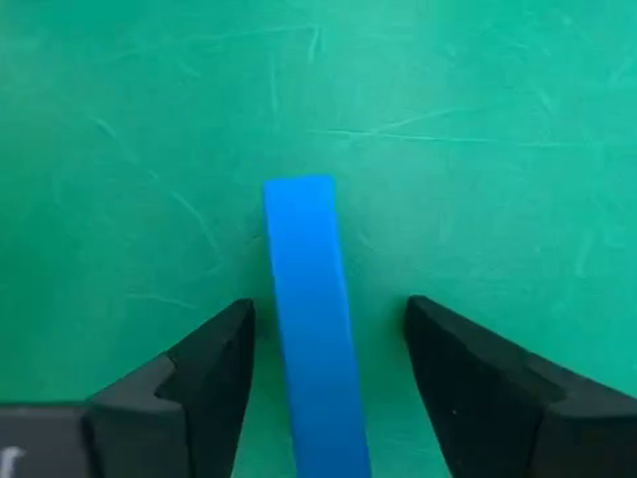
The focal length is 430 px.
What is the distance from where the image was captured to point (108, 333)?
0.341 ft

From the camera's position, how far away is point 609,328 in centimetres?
10.8

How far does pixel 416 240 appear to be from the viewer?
4.24 inches

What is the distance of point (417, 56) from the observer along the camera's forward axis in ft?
0.363

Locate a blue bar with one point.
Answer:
(312, 306)

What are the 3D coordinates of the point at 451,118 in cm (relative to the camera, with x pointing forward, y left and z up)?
(11.0, -3.3, 3.0)

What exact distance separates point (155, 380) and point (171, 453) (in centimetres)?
1.3

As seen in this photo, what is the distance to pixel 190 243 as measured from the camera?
0.106 metres

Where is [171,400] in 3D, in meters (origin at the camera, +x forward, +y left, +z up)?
(0.057, 0.020, -0.022)

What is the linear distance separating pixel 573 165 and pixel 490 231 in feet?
0.087

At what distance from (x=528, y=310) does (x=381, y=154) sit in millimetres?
52

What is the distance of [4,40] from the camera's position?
0.107m

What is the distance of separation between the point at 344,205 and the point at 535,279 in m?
0.050

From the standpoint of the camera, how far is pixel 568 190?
0.110 m

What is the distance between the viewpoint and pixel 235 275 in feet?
0.348
